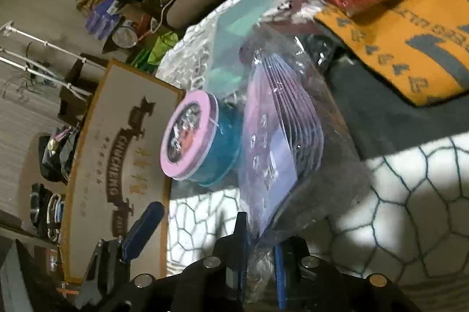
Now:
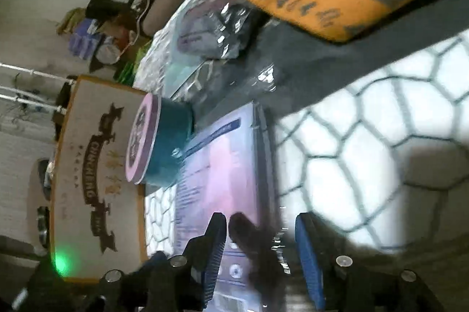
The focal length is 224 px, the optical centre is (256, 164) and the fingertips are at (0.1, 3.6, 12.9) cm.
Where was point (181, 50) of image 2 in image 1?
[241, 61]
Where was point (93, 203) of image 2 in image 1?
[115, 201]
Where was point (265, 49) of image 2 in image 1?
[341, 85]
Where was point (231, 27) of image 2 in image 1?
[313, 56]
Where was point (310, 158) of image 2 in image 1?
[382, 202]
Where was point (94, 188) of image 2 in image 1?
[118, 185]
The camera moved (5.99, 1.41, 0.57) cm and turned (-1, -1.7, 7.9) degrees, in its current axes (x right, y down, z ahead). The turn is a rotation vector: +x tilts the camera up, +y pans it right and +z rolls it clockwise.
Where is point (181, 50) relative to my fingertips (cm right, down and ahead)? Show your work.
Same point in image 1: (241, 61)
Lens distortion: too large to triangulate
Depth ~ 20.7 cm
Right of the camera ~ -8.0 cm
Down from the camera ~ -12.2 cm
Offset = (right, down, depth) - fingertips = (-8.0, -12.2, 20.7) - (0.1, 3.6, 12.9) = (-8.1, -15.8, 7.8) cm
If I closed now, would that point be between the fingertips? no
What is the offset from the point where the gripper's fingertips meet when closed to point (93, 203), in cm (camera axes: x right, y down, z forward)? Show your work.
Same point in image 1: (115, 201)
Lens distortion: too large to triangulate
Depth ~ 24.4 cm
Right of the camera ~ -22.6 cm
Down from the camera ~ 5.4 cm
Offset = (right, down, depth) - fingertips = (-22.6, 5.4, 24.4) - (0.1, 3.6, 12.9) = (-22.7, 1.8, 11.5) cm
If I closed now, would that point be between the fingertips? no
